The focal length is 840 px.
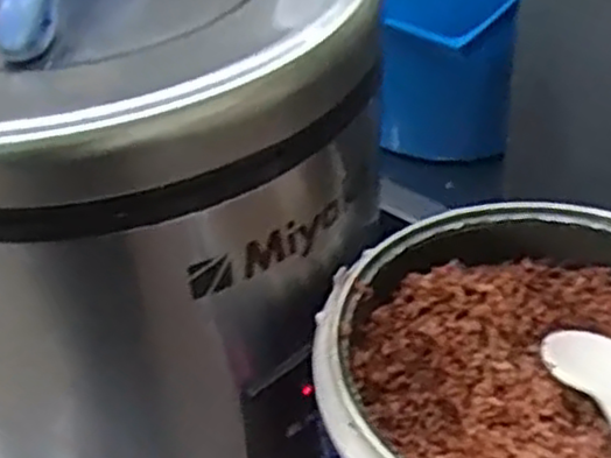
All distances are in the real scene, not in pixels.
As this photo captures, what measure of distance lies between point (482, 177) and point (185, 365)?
0.46 m

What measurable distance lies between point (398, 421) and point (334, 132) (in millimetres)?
176

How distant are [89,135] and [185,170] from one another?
0.164ft

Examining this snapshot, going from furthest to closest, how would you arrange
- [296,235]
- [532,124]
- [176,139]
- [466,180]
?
[466,180] → [532,124] → [296,235] → [176,139]

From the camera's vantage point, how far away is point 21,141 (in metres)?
0.40

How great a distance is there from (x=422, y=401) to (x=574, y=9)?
1.030 feet

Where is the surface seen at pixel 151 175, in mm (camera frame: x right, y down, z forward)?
(-76, -26, 411)

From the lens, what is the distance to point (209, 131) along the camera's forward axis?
0.41 metres

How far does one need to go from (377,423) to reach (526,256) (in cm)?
14.6

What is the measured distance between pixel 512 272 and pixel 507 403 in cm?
9.5

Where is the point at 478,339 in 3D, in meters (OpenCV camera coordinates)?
(0.101, 0.065, 0.504)

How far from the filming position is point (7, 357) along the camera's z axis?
20.04 inches

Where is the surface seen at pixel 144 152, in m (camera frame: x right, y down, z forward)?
(-0.078, -0.037, 0.405)

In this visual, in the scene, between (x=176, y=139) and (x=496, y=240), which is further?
(x=496, y=240)

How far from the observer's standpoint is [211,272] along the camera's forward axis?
1.481ft

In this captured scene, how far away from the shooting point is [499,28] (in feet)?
2.54

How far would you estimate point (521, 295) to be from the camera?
0.54 m

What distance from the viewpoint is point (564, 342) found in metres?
0.54

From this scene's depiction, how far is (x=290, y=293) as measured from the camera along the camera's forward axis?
0.51m

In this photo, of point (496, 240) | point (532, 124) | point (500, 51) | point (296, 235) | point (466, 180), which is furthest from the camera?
point (466, 180)

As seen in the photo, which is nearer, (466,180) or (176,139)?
(176,139)

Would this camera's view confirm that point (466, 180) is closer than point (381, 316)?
No

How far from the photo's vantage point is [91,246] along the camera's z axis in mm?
421
